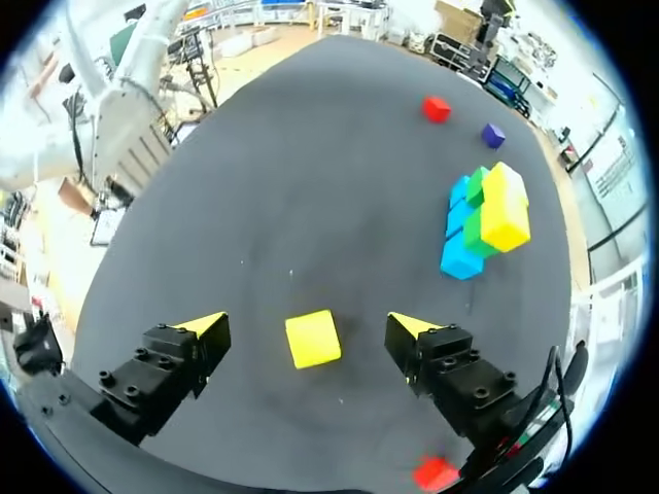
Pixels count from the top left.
Question: Which is farther from the spot the photo was taken from, the yellow cube at column 311, row 338 or pixel column 450, row 197? Tell me briefly.
Answer: Pixel column 450, row 197.

Question: Guess how far pixel column 447, row 204 is from the lens. Tell me briefly.
Answer: Around 20.3 cm.

Question: Please tell me the depth of pixel column 495, row 254 as seen from the camera. Tell me briefly.
Answer: The camera is 18.2 cm from pixel column 495, row 254.

Question: Which sits further from the lens, pixel column 321, row 368 or pixel column 350, row 238? Tell me briefly.
Answer: Pixel column 350, row 238.

Question: How much distance separates the camera from pixel column 252, row 386? Tell me briefly.
Answer: That's 13.6 cm.

Question: What's the depth to pixel column 448, row 77? Tell me briefly.
Answer: 35.1 cm, roughly.

